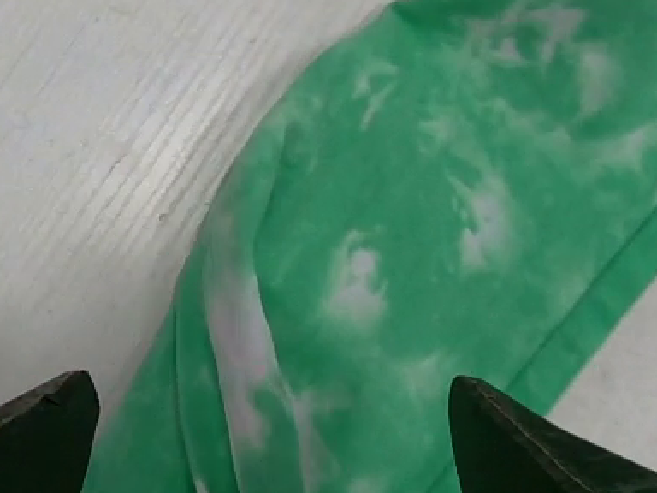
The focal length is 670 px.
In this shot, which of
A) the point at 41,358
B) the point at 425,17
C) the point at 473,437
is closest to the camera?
the point at 473,437

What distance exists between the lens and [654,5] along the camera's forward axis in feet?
0.888

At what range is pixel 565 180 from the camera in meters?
0.256

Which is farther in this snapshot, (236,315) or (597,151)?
(597,151)

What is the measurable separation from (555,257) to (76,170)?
6.68 inches

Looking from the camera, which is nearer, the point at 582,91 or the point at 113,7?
the point at 113,7

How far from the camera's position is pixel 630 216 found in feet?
0.863

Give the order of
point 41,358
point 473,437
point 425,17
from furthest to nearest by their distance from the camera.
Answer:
point 425,17 > point 41,358 > point 473,437

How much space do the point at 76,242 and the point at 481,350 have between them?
0.143 metres

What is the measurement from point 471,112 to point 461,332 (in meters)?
0.078

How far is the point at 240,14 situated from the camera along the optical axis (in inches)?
8.72

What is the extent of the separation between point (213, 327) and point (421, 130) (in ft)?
0.324

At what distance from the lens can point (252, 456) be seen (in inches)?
8.37

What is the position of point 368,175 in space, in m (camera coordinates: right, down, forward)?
(0.013, -0.023, 0.232)

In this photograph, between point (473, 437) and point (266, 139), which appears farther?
point (266, 139)

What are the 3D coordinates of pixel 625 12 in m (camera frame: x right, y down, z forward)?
(0.111, -0.087, 0.267)

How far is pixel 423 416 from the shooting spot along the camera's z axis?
23.5cm

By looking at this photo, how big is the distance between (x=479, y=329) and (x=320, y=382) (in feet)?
0.203

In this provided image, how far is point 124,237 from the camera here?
0.207 m

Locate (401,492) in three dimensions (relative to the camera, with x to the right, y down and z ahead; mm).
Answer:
(26, 87, 231)

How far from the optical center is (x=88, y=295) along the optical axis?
203 mm

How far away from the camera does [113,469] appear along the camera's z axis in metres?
0.200

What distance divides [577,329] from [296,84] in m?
0.136
